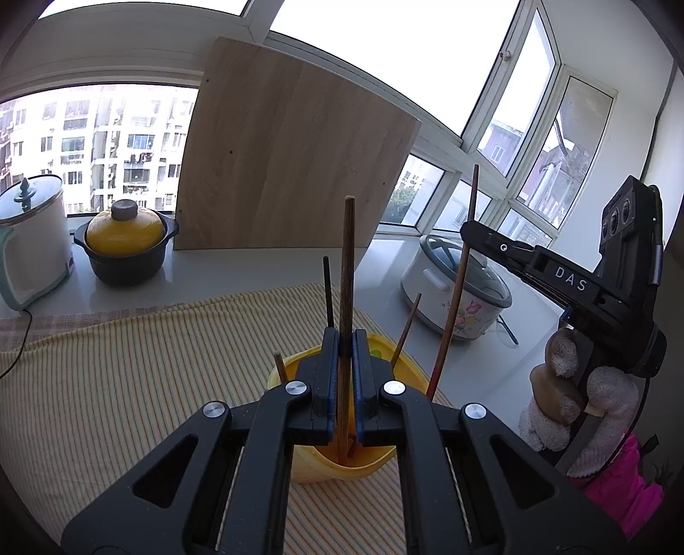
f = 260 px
How far does the spot at pixel 326,159 lie from the point of view of this shot, in centimeters? No need to be exact. Reply in plain English.

About 54 centimetres from the camera.

depth of the spot at pixel 322,209
Answer in centimeters. No need to be exact. Reply in plain English.

Approximately 62 centimetres.

Give me the depth of the spot at pixel 420,281. Answer in centimeters. No need to be exact. Reply in plain English.

I'd estimate 56 centimetres.

What distance separates the spot at pixel 212,139 from the camera, in centimeters? No need to be exact. Reply in plain English.

It's 38 centimetres away.

Tell me how far into the scene the spot at pixel 451,71 sits, measured from the camera. Answer in centimeters. No need to be exact. Reply in plain English.

Its depth is about 68 centimetres.

